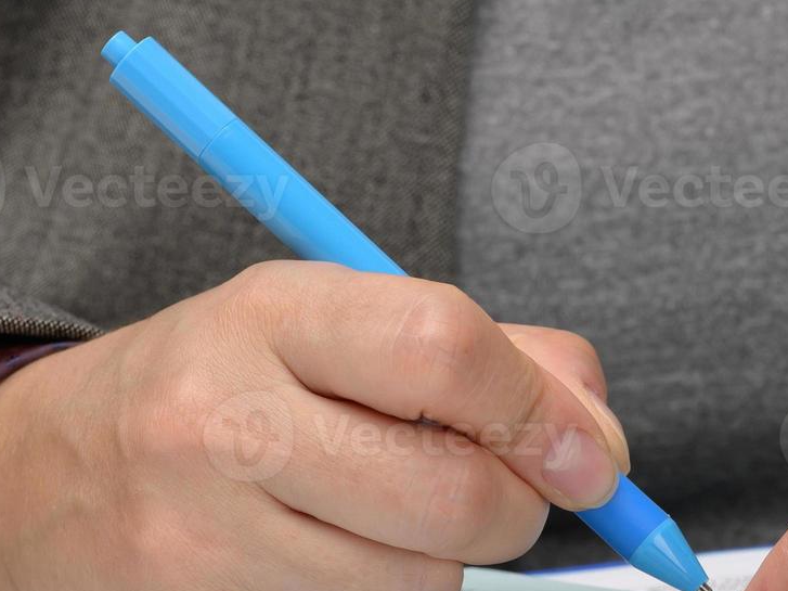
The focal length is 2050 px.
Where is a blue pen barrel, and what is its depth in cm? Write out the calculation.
Location: (346, 251)
Edges: (113, 38), (697, 587)
Size in the image = √((697 − 113)² + (587 − 38)²) = 802 px
Real size ≈ 14.1 cm
Depth = focal length × real size ÷ size in the image = 2050 × 14.1 ÷ 802 = 36.0 cm
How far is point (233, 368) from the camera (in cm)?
34.6
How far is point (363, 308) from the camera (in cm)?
33.2
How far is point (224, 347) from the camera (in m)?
0.348
